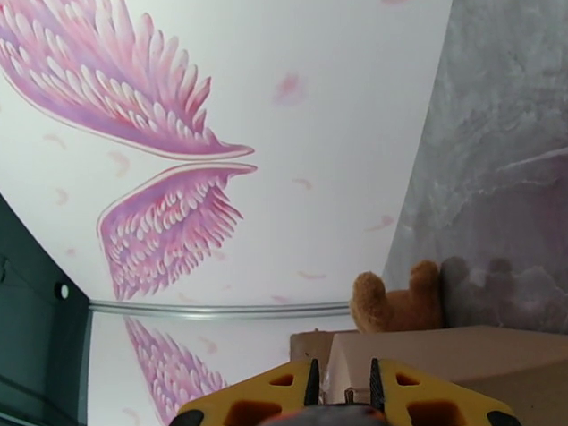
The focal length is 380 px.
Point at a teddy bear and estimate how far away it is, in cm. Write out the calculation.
Pixel: (395, 301)
Opposite edges: (350, 301), (440, 294)
Size in pixels = sqrt((440 - 350)^2 + (301 - 294)^2) = 90 px
Actual size: about 12.5 cm
Distance = focal length * actual size / size in pixels = 380 * 12.5 / 90 = 52.8 cm
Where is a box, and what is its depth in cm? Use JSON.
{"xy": [476, 368], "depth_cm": 17.4}
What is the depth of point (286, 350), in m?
0.99
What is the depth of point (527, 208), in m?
0.29
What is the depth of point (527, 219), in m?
0.29
